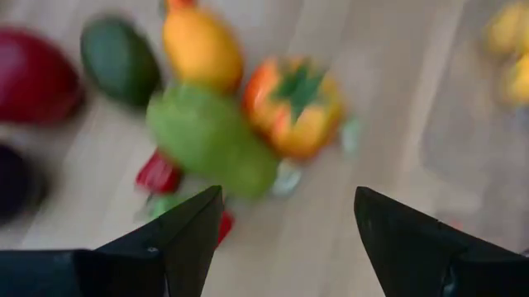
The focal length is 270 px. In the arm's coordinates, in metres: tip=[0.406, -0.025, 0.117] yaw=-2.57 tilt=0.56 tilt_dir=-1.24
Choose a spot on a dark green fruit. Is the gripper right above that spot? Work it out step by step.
Dark green fruit: at (121, 69)
Where the gripper would land: (257, 201)
Gap right in the picture ≈ -0.103 m
Gap up in the picture ≈ 0.093 m
Picture right, in the arm's axes = (cos(yaw), sin(yaw)) = (cos(-2.57), sin(-2.57)) = (-0.841, -0.541)
Picture up, in the arm's axes = (-sin(yaw), cos(yaw)) = (0.541, -0.841)
Move = gap right × picture right + gap up × picture up = -0.103 × (-0.841, -0.541) + 0.093 × (0.541, -0.841) = (0.137, -0.022) m
Goal = tip + move = (0.406, -0.025) + (0.137, -0.022) = (0.543, -0.047) m
Distance to move = √(0.137² + (-0.022)²) = 0.139 m
Lined up (within 0.02 m)? 0.139 ≥ 0.02, so no
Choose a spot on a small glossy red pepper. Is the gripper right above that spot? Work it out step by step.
Small glossy red pepper: at (159, 177)
Where the gripper would land: (257, 201)
Gap right in the picture ≈ -0.078 m
Gap up in the picture ≈ 0.018 m
Picture right, in the arm's axes = (cos(yaw), sin(yaw)) = (cos(-2.57), sin(-2.57)) = (-0.841, -0.541)
Picture up, in the arm's axes = (-sin(yaw), cos(yaw)) = (0.541, -0.841)
Move = gap right × picture right + gap up × picture up = -0.078 × (-0.841, -0.541) + 0.018 × (0.541, -0.841) = (0.075, 0.027) m
Goal = tip + move = (0.406, -0.025) + (0.075, 0.027) = (0.481, 0.002) m
Distance to move = √(0.075² + 0.027²) = 0.080 m
Lined up (within 0.02 m)? 0.080 ≥ 0.02, so no
